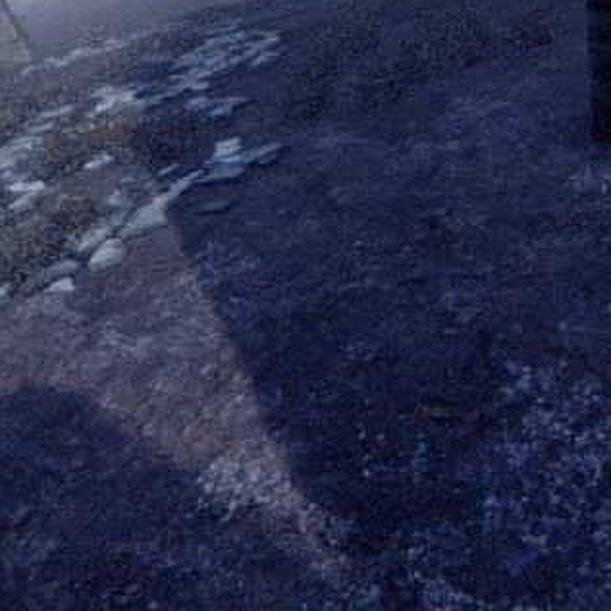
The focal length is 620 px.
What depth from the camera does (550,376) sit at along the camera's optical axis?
292cm

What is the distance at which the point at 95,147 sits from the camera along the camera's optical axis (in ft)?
29.3

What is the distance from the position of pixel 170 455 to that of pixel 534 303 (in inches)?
86.4

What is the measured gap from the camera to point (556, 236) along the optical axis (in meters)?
3.93

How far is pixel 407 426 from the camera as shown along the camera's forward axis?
9.89 ft

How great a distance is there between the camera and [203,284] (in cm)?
508

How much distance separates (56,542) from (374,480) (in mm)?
1598

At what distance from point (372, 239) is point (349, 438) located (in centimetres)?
205

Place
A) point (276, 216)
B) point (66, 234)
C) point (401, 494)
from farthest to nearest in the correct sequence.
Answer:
point (66, 234) → point (276, 216) → point (401, 494)

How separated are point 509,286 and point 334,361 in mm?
1171

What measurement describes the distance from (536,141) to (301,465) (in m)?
3.76

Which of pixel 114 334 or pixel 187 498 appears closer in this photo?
pixel 187 498

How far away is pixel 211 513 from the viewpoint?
304 centimetres

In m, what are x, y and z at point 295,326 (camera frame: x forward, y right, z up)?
(4.12, -0.03, -0.14)

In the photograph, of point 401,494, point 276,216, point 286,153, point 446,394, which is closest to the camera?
point 401,494

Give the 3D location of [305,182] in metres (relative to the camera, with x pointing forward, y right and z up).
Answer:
(6.20, 0.05, 1.20)

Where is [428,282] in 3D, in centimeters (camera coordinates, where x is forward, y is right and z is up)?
(400, 83, 15)

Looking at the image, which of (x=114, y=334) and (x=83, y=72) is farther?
(x=83, y=72)

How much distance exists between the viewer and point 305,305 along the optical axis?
430cm

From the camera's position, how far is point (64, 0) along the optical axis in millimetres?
59850

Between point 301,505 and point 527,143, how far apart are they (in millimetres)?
3939

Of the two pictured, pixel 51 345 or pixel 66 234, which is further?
pixel 66 234

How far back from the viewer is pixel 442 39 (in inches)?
334
